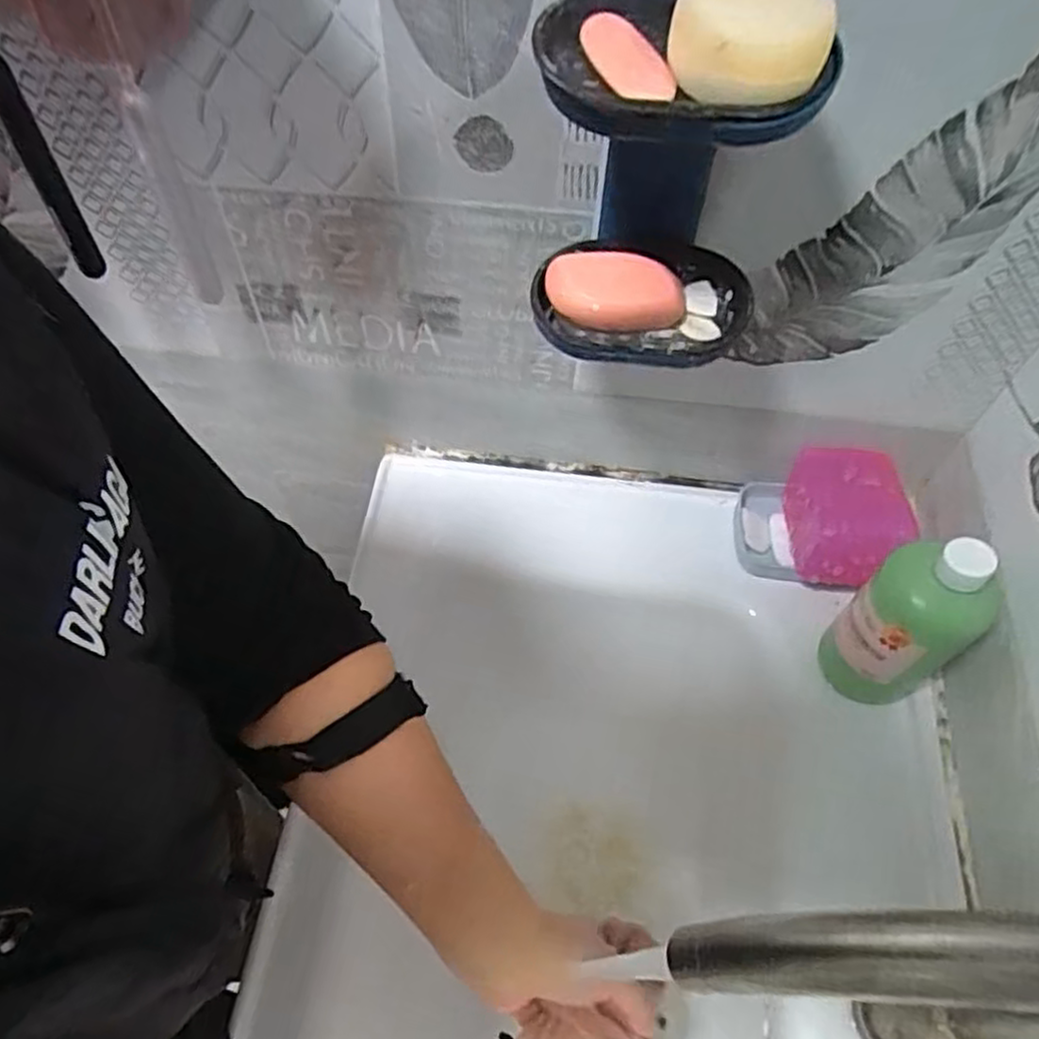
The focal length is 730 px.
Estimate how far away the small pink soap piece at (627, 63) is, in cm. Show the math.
Edge pixels: (590, 15), (666, 103)
True span ≈ 5.0 cm
Apparent span = sqrt((666 - 590)^2 + (103 - 15)^2) = 116 px
Distance = focal length * true span / apparent span = 730 * 5.0 / 116 = 31.5 cm
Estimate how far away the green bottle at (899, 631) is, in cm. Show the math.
Edge pixels: (833, 689), (990, 545)
True span ≈ 14.6 cm
Apparent span = sqrt((990 - 833)^2 + (689 - 545)^2) = 213 px
Distance = focal length * true span / apparent span = 730 * 14.6 / 213 = 50.0 cm
